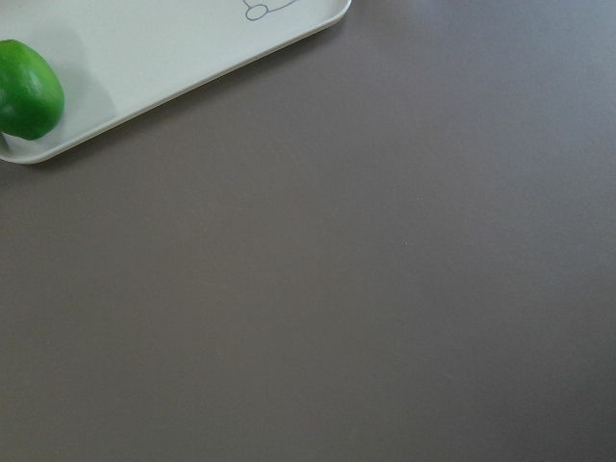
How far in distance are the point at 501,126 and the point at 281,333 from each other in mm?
240

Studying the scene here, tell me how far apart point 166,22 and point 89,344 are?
251 mm

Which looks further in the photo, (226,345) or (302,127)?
(302,127)

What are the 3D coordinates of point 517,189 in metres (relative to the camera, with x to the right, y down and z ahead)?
(0.165, -0.035, 0.353)

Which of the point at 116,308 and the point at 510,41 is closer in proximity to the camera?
the point at 116,308

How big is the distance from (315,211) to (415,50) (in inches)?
6.33

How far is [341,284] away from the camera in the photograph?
330 millimetres

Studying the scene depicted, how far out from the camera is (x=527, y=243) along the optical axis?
0.346m

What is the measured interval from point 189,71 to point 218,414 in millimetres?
255

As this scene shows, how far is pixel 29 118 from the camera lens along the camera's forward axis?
302mm

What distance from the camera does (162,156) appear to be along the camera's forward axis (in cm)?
33.8

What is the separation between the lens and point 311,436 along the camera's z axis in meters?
0.309

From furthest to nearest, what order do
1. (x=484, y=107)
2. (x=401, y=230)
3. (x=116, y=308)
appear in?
(x=484, y=107) → (x=401, y=230) → (x=116, y=308)

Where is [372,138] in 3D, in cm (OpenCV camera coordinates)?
(5.0, -7.5, 35.2)

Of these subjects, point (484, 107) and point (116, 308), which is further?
point (484, 107)

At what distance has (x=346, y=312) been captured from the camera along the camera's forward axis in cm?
32.6

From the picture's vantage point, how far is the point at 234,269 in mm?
326

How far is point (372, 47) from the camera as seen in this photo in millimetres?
367

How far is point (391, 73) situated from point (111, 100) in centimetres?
22.0

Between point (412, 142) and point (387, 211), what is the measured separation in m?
0.060

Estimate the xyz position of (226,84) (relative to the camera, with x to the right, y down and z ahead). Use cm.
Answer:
(-6.4, -11.8, 35.2)

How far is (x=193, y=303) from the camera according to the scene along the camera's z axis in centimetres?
32.0

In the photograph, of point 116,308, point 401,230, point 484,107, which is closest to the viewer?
point 116,308
